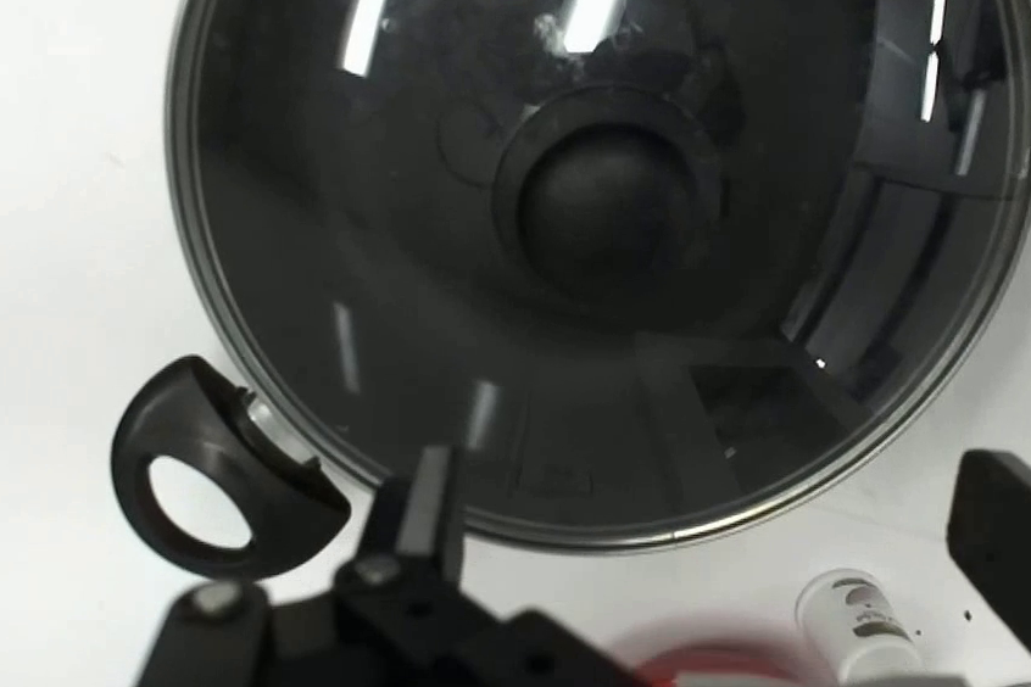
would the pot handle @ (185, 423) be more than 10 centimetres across No.
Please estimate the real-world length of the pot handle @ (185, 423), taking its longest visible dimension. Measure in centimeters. 7.9 centimetres.
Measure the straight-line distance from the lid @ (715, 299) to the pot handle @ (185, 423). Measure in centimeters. 20.3 centimetres.
